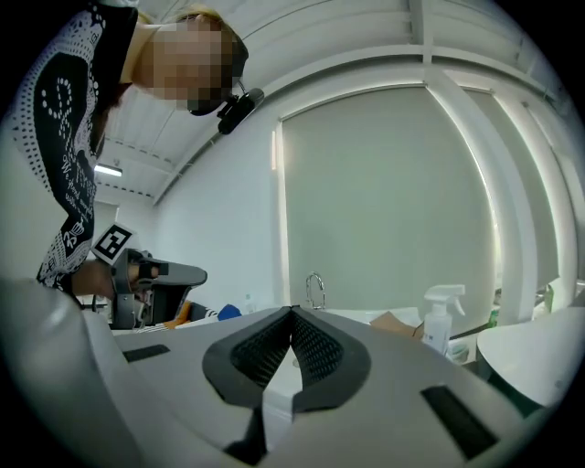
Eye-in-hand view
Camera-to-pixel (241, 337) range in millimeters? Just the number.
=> 58
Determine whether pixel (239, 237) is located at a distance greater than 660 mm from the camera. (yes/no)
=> yes
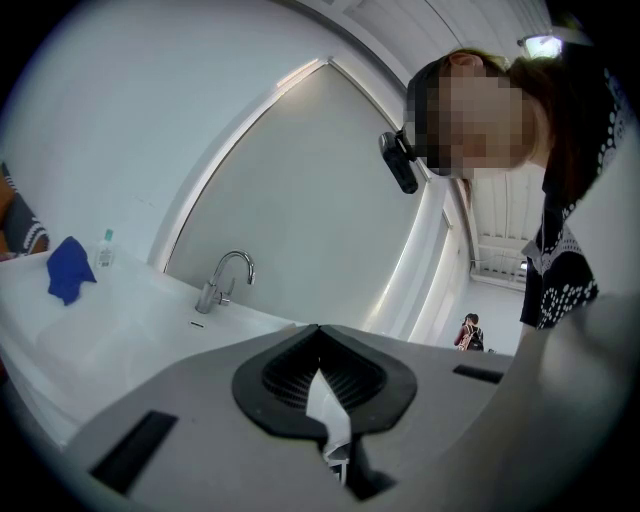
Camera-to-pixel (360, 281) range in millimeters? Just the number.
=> 1106
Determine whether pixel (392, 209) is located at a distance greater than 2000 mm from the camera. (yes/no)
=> no
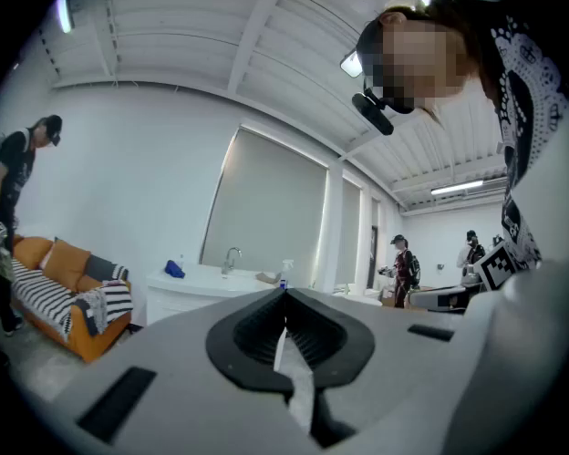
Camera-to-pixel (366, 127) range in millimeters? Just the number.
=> 1597
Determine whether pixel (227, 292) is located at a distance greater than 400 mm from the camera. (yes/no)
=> yes
